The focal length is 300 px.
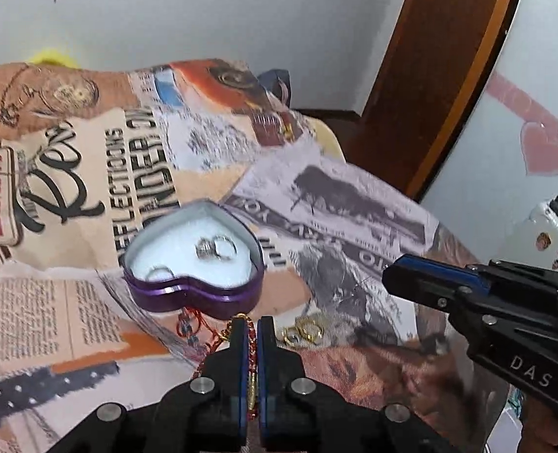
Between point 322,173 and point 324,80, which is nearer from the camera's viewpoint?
point 322,173

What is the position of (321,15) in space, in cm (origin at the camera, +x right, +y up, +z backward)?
(27.6, 126.2, -147.1)

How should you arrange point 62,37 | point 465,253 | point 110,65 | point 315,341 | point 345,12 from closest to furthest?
point 315,341, point 465,253, point 62,37, point 110,65, point 345,12

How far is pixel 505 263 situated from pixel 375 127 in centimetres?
217.9

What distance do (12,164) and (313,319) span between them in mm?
436

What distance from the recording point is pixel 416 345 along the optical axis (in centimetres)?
21.5

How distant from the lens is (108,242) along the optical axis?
0.234 meters

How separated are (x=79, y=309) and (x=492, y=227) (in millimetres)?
1214

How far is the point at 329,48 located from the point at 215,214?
6.151ft

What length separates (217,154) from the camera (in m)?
0.374

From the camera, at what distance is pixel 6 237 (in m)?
0.181

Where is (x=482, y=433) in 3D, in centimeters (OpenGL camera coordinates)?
(17.3, -16.2, -16.0)

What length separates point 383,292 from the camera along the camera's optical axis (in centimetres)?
24.5

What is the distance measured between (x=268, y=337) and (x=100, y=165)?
294mm

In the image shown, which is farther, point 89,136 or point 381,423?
point 89,136

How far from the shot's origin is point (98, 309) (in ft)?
0.551

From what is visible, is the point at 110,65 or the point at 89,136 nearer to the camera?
the point at 89,136

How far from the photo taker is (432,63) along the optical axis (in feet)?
5.084

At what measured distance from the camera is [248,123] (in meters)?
0.475

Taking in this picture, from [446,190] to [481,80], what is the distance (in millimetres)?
504

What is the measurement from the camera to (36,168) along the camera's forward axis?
252 millimetres

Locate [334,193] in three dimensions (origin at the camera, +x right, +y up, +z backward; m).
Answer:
(0.066, 0.040, -0.353)

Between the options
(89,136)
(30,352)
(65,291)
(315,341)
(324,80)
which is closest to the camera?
(30,352)
